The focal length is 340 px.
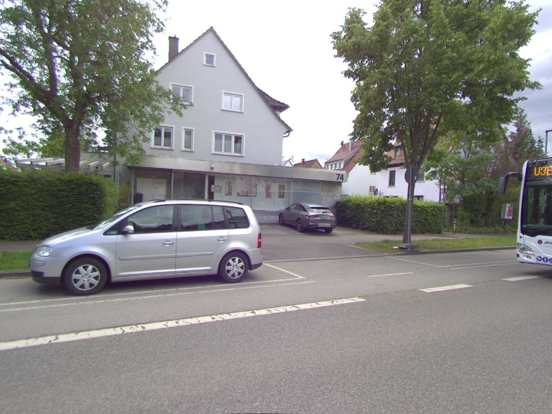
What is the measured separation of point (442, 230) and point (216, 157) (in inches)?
609

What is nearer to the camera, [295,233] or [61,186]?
[61,186]

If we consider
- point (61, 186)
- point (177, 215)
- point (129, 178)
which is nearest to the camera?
point (177, 215)

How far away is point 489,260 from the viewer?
1104 centimetres

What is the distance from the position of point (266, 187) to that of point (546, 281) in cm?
1525

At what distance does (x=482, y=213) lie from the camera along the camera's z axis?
2413cm

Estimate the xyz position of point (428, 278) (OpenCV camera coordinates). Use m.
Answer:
(3.46, 1.57, 7.87)

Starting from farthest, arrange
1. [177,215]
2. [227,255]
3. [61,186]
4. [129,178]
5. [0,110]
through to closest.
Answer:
[129,178] → [0,110] → [61,186] → [227,255] → [177,215]

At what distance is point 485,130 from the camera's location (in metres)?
13.7

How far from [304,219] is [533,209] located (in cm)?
916

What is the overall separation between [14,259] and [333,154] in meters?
52.8

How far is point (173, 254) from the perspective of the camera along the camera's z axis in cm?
619

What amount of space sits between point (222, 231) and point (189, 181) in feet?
50.3

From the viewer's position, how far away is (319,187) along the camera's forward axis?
22526mm

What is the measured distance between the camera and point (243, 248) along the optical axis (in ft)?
22.7

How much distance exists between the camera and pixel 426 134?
16.0m

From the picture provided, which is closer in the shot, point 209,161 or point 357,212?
point 209,161

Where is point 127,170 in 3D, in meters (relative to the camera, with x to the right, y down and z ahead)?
(-8.82, -2.10, 19.86)

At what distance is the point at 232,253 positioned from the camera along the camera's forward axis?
6783 millimetres

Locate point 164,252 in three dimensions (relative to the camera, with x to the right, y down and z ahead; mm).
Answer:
(-2029, 800, 6090)

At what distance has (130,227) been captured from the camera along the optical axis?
614 cm

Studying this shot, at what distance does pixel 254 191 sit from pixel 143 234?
15219 millimetres

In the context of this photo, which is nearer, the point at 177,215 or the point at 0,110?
the point at 177,215
